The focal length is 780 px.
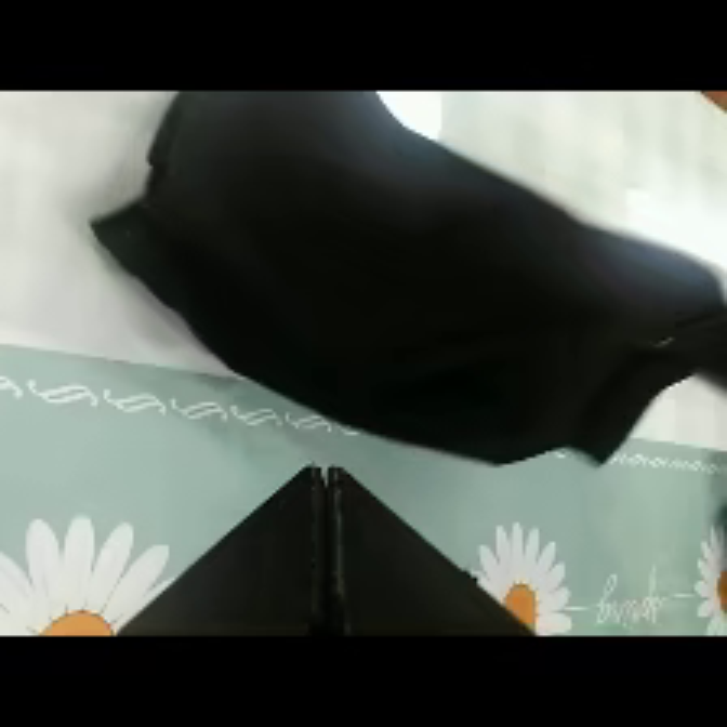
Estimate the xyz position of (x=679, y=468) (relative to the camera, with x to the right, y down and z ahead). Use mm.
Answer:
(298, 81, 682)

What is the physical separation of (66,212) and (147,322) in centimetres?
6.2

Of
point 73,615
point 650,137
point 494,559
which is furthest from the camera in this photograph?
point 650,137

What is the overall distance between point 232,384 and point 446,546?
0.181 m

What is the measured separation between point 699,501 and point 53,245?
593 millimetres

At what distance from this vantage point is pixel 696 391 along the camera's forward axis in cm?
71.7

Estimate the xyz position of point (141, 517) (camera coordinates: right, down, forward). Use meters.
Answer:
(-0.092, 0.066, 0.363)

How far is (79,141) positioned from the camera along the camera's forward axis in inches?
14.34

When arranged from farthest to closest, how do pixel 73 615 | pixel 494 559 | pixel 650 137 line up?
pixel 650 137 > pixel 494 559 > pixel 73 615

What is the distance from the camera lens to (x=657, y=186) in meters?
0.716

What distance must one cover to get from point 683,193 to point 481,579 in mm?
458

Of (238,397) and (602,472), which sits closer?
(238,397)

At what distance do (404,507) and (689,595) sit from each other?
1.124 feet

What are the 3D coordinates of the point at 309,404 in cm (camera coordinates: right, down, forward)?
(-1.6, 1.5, 43.0)

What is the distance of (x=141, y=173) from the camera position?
38.2 centimetres

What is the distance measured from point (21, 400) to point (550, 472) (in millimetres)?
374

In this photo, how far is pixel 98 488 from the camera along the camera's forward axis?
35.2 centimetres

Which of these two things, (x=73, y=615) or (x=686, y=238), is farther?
(x=686, y=238)

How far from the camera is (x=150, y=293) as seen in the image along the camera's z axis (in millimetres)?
379

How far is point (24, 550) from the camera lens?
32.8cm

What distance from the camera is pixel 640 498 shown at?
63.6 centimetres

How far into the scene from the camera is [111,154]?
37.4cm

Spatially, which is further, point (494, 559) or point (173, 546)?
point (494, 559)
